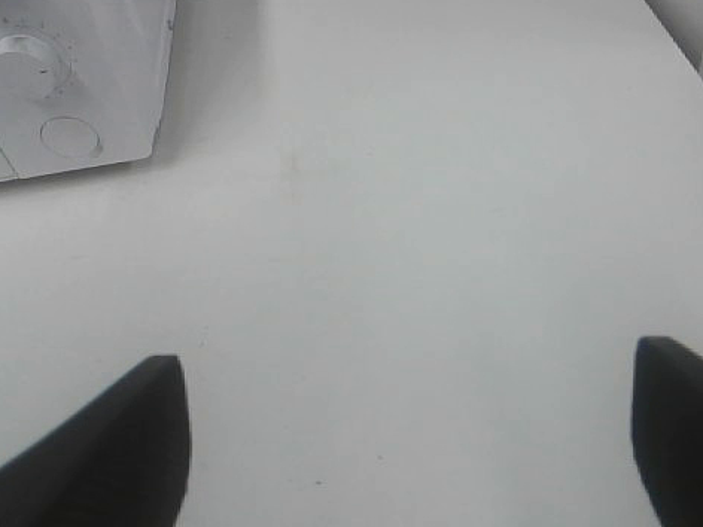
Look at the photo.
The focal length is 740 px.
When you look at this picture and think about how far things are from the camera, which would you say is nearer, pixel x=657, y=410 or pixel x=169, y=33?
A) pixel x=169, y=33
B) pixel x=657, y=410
B
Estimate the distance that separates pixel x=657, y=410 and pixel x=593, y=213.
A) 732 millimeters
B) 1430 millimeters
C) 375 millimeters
C
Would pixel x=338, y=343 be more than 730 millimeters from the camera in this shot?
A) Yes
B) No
B
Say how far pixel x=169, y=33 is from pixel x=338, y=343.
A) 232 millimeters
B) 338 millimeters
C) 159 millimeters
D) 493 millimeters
B
